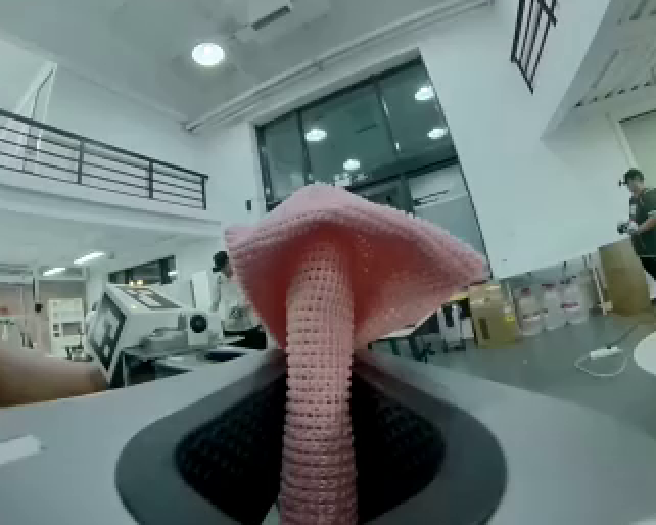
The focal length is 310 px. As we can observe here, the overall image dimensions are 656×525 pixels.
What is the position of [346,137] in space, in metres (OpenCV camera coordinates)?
(0.343, -2.207, 5.180)

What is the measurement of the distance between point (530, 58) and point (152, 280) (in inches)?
336.08

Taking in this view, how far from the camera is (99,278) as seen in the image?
7.904 metres

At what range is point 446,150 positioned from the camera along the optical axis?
446.7 centimetres

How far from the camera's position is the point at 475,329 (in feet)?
11.615

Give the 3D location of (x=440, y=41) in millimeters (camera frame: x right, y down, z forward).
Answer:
(1920, -3532, 4077)

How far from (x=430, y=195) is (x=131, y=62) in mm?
6011

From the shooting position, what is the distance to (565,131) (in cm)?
353.3

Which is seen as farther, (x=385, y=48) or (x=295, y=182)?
(x=295, y=182)

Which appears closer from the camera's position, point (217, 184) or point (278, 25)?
point (278, 25)

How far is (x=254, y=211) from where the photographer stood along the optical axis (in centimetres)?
551.1

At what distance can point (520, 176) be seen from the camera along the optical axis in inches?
152.41

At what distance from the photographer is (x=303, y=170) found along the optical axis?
551.8 centimetres

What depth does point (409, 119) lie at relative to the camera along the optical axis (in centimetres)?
470.6

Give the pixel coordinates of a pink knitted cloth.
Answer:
[336,274]

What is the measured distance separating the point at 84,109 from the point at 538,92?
686.5 cm

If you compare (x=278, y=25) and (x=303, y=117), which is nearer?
(x=278, y=25)

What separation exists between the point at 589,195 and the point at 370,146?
3.466m
